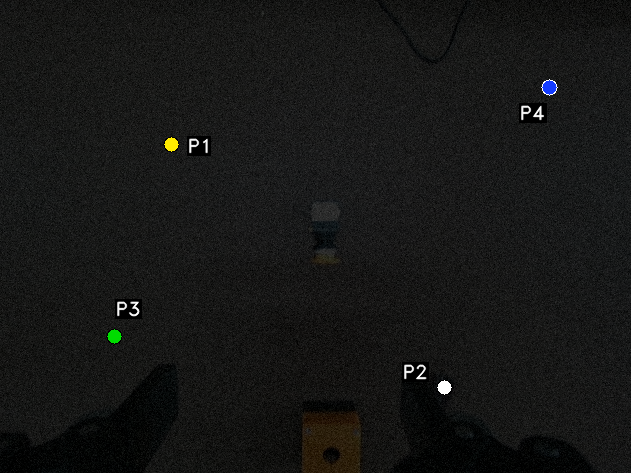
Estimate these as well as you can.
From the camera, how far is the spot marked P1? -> ~0.495 meters.
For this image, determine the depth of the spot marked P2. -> ~0.503 meters.
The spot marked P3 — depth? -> ~0.509 meters.
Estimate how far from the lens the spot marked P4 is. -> ~0.507 meters.
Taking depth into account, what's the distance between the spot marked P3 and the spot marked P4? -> ~0.673 meters.
